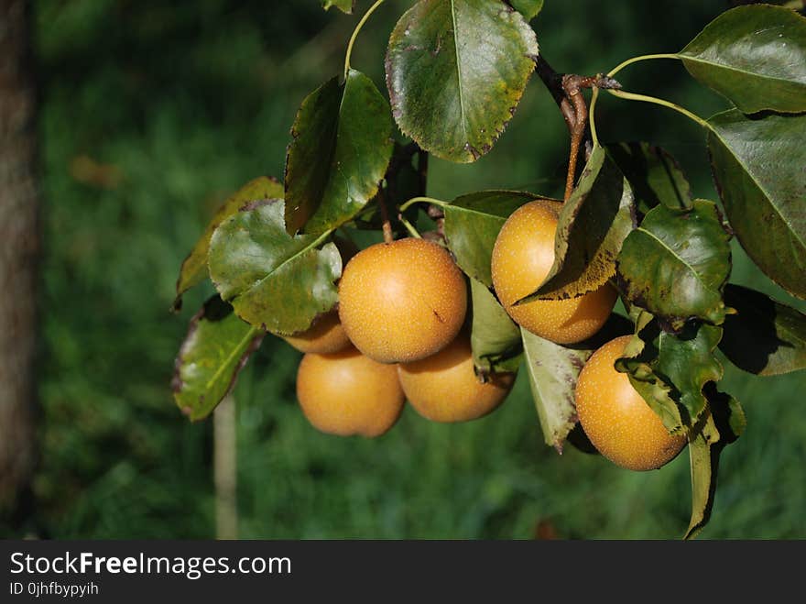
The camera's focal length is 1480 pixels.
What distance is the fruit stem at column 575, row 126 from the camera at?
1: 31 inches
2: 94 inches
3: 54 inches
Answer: 1: 31 inches
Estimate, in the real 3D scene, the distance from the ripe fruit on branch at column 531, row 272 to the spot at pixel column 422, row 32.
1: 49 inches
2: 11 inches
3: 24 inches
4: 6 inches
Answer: 4: 6 inches
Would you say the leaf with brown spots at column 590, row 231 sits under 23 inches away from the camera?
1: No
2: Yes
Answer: 1: No
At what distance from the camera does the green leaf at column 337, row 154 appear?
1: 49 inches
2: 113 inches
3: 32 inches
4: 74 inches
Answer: 3: 32 inches
